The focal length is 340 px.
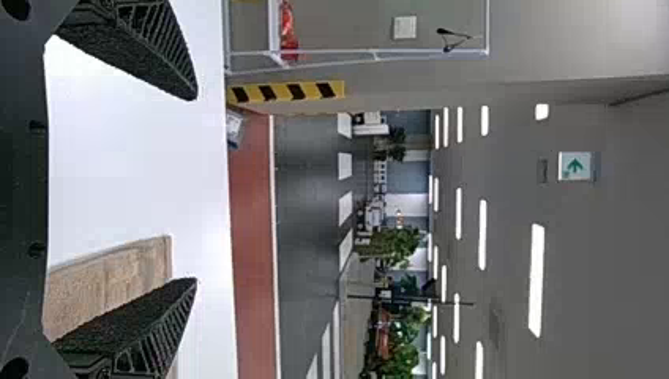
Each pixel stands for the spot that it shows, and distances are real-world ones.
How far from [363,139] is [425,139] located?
2695 millimetres

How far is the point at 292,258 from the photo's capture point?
3.892 meters

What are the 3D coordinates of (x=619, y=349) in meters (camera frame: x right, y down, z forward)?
(2.048, 1.164, 2.437)

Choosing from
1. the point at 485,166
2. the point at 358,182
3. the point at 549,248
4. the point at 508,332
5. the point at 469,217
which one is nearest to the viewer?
the point at 549,248

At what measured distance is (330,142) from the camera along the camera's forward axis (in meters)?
5.995

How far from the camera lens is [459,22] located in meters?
1.921

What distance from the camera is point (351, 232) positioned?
8416 mm

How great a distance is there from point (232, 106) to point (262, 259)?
1360mm

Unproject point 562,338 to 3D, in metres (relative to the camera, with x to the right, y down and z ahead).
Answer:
(2.188, 1.447, 3.248)

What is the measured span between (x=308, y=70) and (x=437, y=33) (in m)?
0.777

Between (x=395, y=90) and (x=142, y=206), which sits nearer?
(x=142, y=206)

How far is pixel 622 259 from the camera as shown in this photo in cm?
240.3

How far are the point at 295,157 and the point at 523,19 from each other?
2.640 metres

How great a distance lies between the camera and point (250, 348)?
2.763 m

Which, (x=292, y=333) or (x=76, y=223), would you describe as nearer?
(x=76, y=223)

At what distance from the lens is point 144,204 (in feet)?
1.421

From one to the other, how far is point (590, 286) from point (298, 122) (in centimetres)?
327.0

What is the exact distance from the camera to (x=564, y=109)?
323.1 centimetres

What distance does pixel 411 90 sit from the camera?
80.39 inches

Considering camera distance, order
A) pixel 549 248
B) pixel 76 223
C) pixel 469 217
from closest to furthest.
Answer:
pixel 76 223 → pixel 549 248 → pixel 469 217

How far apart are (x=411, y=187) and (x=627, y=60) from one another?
11.309 m

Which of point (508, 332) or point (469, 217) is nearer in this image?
point (508, 332)

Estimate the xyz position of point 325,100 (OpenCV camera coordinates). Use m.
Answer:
(-0.059, -0.588, 2.290)
